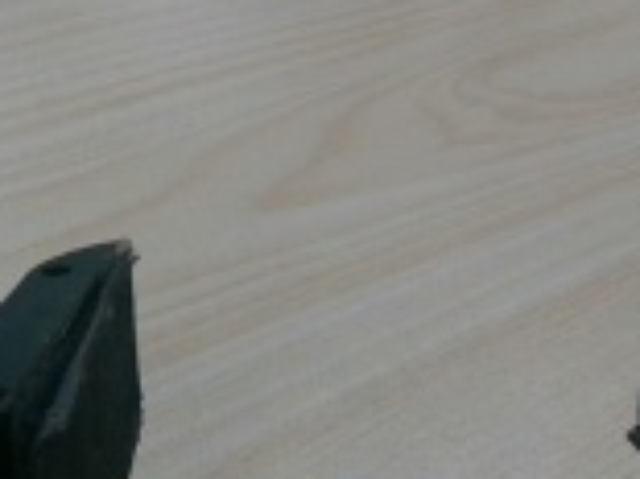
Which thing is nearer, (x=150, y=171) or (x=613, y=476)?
(x=613, y=476)

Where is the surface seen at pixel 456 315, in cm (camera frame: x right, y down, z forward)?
(2.8, 1.6, 18.5)

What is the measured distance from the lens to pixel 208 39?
10.01 inches

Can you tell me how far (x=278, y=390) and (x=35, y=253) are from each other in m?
0.059

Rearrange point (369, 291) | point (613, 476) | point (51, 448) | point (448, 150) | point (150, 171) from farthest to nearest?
point (448, 150) > point (150, 171) > point (369, 291) > point (613, 476) > point (51, 448)

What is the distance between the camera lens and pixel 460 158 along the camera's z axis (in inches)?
8.90

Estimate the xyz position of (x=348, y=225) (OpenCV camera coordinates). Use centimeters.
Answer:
(0.6, -0.3, 20.2)

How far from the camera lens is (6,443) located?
6.8cm

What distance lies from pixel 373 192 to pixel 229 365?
2.51 inches

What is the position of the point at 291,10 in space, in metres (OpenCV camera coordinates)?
(-0.009, -0.070, 0.274)

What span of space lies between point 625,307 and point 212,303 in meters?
0.088

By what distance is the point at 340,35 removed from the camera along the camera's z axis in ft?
0.874

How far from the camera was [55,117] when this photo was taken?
0.219 meters

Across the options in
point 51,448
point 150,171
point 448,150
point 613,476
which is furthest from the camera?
point 448,150

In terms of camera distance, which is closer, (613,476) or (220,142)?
(613,476)

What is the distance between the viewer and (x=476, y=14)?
11.27 inches

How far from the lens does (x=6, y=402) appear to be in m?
0.069

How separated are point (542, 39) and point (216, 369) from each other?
6.65 inches

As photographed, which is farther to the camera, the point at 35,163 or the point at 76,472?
the point at 35,163

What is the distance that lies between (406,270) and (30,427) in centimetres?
12.9

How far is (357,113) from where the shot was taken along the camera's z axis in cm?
23.6

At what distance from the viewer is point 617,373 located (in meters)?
0.178

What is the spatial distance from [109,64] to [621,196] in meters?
0.137
